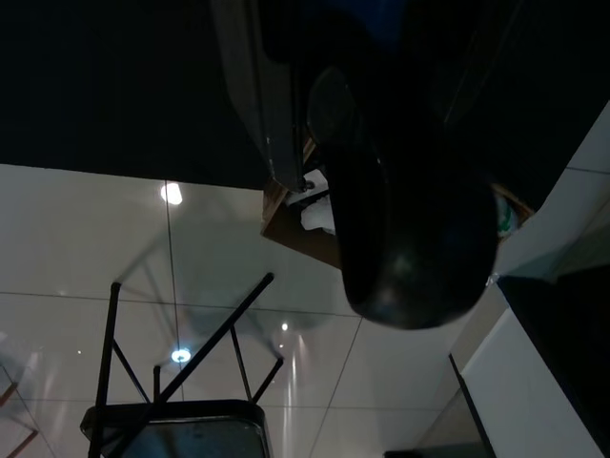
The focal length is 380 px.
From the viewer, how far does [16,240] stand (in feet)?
2.834

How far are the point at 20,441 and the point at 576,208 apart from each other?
194.1cm

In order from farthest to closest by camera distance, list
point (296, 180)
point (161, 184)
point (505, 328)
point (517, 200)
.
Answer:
1. point (505, 328)
2. point (161, 184)
3. point (517, 200)
4. point (296, 180)

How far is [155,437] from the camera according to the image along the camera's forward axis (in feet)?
2.436

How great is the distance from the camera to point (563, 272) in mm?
1010

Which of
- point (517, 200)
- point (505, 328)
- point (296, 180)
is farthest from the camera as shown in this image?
point (505, 328)

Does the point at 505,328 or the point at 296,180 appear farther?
the point at 505,328

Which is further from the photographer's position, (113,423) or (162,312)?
(162,312)

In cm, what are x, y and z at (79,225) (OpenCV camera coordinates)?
(-51.4, -3.1, 84.9)

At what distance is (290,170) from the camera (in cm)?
8.1

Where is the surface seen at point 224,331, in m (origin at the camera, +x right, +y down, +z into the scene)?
(-0.180, 0.203, 0.829)

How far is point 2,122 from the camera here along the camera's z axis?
2.269 feet

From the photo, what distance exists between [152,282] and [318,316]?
0.448 metres

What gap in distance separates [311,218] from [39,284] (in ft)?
2.433

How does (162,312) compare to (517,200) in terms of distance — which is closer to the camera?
(517,200)

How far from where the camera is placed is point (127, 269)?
3.051 feet

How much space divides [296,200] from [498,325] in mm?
668

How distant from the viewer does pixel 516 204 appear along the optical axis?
2.214 feet

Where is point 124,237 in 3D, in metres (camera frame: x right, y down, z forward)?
(-0.423, -0.005, 0.873)

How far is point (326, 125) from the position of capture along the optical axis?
70 millimetres

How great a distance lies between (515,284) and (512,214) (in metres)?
0.407

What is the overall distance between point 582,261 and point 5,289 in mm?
1491

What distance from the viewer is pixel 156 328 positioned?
3.500ft
